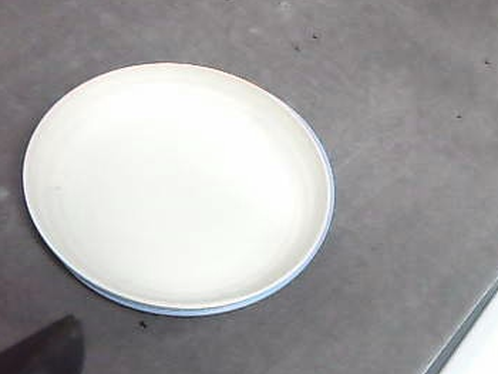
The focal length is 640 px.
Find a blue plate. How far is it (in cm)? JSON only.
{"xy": [202, 310], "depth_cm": 41.4}
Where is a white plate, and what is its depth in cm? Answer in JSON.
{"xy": [177, 182], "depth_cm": 46.9}
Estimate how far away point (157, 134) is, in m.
0.487
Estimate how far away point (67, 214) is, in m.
0.438
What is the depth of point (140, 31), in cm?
54.9
